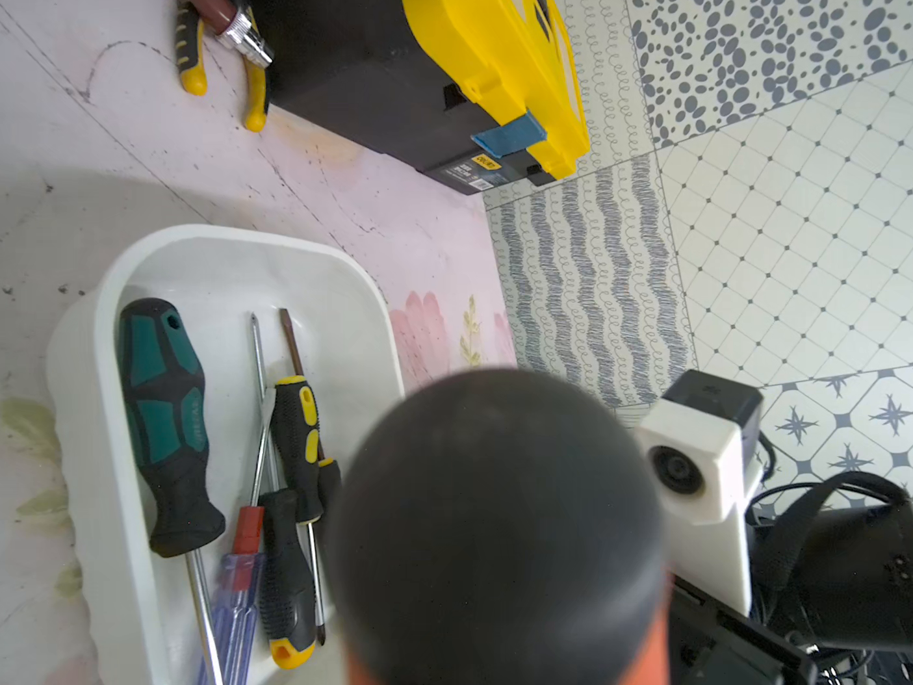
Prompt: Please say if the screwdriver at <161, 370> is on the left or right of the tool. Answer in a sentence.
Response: For alignment with the screwdriver at <161, 370>, the direction of travel is left.

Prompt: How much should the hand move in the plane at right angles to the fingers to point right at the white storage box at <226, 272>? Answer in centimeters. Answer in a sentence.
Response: Along its own axes, the gripper should go toward the white storage box by 15.5 cm to the left and 0.8 cm up.

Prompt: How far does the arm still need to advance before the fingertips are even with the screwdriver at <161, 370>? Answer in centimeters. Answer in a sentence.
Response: Along where the gripper points, the separation between its tips and the screwdriver at <161, 370> is 10.5 cm.

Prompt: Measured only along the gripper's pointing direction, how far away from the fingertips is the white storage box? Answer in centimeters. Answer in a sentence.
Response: The fingertips would draw even with the white storage box after a forward move of 16.9 cm.

